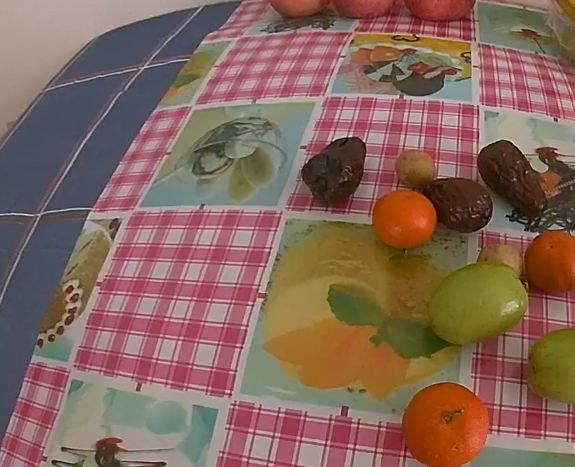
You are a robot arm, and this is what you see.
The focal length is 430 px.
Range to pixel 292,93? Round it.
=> approx. 36 cm
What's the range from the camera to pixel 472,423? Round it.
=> approx. 15 cm
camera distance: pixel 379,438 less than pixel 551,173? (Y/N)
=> Y
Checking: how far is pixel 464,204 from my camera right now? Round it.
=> approx. 23 cm
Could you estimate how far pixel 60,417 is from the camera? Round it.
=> approx. 23 cm
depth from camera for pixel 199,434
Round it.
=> approx. 21 cm
